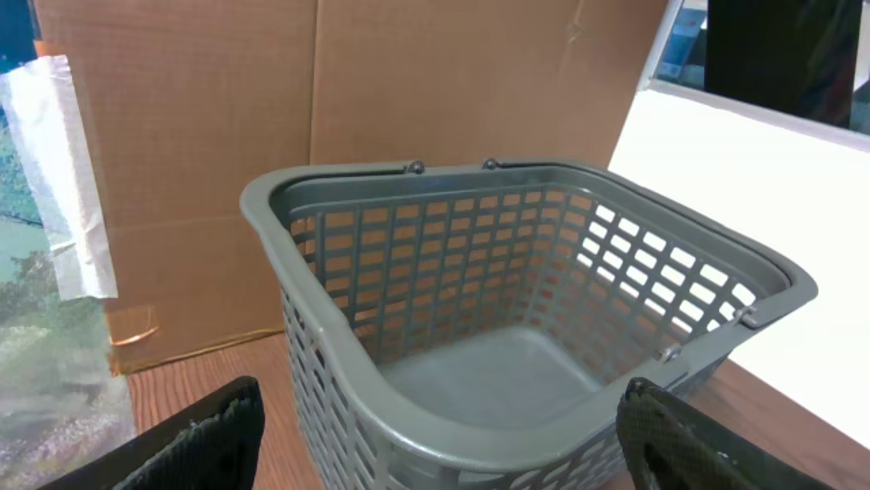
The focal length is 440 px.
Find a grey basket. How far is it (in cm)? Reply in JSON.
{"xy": [503, 286], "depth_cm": 57.9}
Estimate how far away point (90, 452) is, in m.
0.478
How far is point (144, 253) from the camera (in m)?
0.435
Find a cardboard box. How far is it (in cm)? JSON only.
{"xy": [234, 89], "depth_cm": 41.0}
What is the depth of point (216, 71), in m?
0.395
